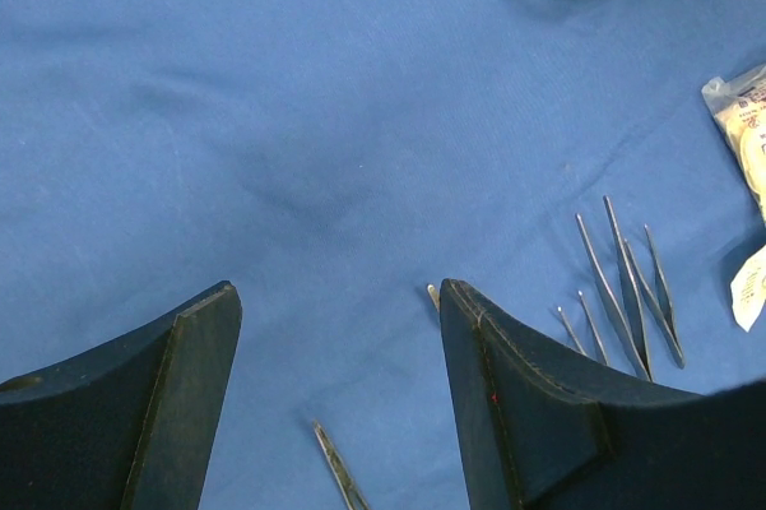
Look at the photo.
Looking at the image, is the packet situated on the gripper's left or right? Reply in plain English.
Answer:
Right.
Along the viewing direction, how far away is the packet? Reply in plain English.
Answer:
Somewhere near 0.290 meters.
